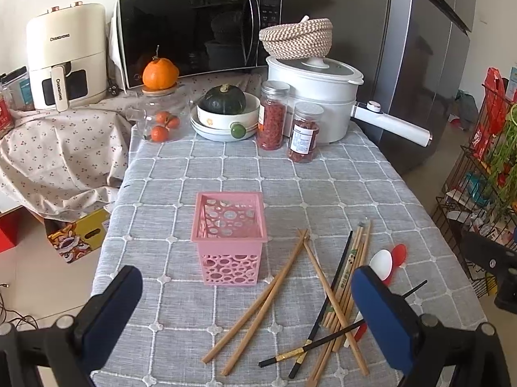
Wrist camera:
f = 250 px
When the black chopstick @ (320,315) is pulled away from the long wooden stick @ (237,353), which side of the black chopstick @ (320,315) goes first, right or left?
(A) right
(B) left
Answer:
A
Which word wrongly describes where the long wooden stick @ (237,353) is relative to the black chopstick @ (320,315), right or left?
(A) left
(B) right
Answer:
B
